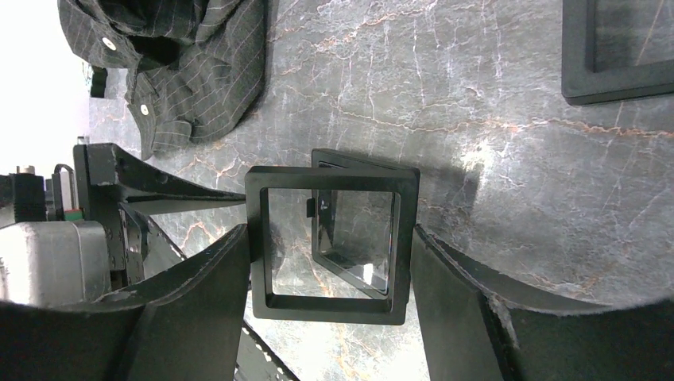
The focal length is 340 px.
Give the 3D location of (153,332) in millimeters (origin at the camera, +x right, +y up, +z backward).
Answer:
(-33, -26, -62)

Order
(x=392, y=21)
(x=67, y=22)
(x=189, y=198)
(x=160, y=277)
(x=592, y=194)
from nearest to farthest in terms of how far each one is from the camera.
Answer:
1. (x=160, y=277)
2. (x=592, y=194)
3. (x=392, y=21)
4. (x=189, y=198)
5. (x=67, y=22)

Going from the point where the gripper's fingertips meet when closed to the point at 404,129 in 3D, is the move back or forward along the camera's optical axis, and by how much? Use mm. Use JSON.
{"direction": "forward", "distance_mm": 23}

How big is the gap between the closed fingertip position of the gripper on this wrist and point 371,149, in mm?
59

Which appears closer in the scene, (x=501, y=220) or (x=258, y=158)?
(x=501, y=220)

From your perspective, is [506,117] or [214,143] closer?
[506,117]

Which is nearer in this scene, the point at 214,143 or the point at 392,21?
the point at 392,21

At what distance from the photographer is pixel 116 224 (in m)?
0.188

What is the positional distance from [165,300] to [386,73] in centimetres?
14.8

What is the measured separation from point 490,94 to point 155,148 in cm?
35.5

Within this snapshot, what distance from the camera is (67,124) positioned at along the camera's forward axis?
0.668 metres

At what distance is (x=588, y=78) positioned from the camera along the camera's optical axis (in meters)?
0.103

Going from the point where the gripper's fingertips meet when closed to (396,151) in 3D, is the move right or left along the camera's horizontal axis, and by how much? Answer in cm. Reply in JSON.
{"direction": "right", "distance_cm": 3.3}

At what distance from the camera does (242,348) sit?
0.977 ft

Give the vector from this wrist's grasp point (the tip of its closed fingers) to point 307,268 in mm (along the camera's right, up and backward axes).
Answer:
(-11, -20, -14)

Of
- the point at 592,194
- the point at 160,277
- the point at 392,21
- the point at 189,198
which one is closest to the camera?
the point at 160,277

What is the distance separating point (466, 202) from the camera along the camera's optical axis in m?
0.153

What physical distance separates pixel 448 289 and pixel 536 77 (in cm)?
9.2

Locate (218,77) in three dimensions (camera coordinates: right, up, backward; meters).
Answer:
(-0.094, 0.092, -0.275)

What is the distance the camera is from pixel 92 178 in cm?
16.3

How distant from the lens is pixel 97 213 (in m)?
0.170

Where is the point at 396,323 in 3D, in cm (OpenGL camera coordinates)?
(2.7, -5.8, -15.0)

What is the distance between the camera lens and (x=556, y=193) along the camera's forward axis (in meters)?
0.129

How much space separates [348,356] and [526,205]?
140 mm

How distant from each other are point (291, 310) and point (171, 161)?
0.290 m

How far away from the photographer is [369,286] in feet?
0.516

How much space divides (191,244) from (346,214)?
0.838 ft
